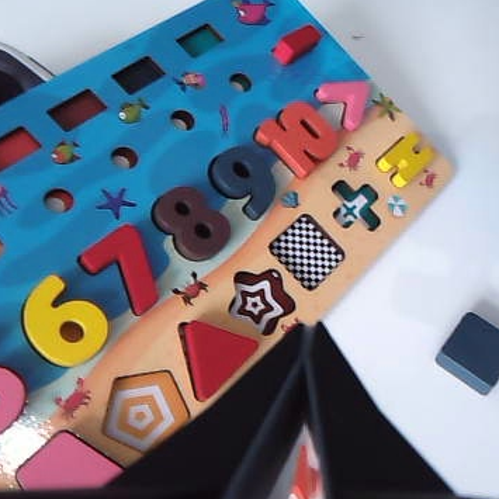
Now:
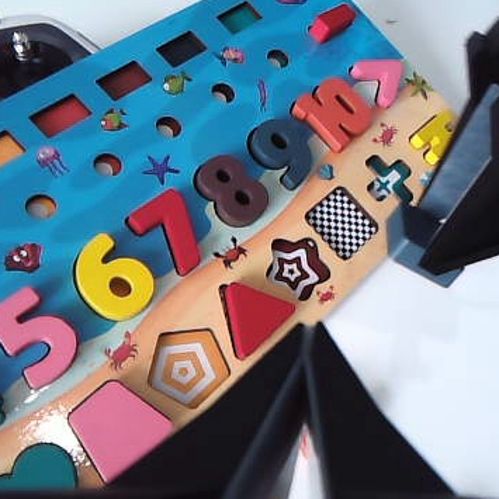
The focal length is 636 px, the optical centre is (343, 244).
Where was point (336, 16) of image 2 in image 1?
[301, 37]
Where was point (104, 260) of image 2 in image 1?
[55, 304]
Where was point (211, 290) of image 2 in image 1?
[170, 329]
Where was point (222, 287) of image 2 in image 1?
[182, 325]
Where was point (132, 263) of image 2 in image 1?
[85, 305]
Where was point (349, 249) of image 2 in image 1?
[315, 279]
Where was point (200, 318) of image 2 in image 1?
[157, 359]
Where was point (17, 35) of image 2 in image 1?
out of view
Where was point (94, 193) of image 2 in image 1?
[44, 231]
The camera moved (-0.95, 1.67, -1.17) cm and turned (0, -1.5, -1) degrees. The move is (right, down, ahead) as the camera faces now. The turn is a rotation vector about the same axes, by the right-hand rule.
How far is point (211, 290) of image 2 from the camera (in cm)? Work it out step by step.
Same point in image 1: (170, 329)
Lens distortion: small
Corrected for the turn = (170, 329) rotated by (0, 1.5, 1) degrees = (186, 326)
Shift in y = 326 - 290 = 36 px
Pixels from centre = 326 - 244 = 82 px
Depth = (focal length * move down - pixels from centre * move ahead) / shift = (636 * 1.67 - 82 * (-1.17)) / 36 = (1062.12 - (-95.94)) / 36 = 1158.06 / 36 = 32.2 cm
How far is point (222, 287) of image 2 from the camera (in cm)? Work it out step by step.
Same point in image 1: (182, 325)
Lens distortion: small
Corrected for the turn = (182, 325) rotated by (0, 1.5, 1) degrees = (198, 322)
Shift in y = 322 - 287 = 35 px
Pixels from centre = 322 - 244 = 78 px
Depth = (focal length * move down - pixels from centre * move ahead) / shift = (636 * 1.67 - 78 * (-1.17)) / 35 = (1062.12 - (-91.26)) / 35 = 1153.38 / 35 = 33.0 cm
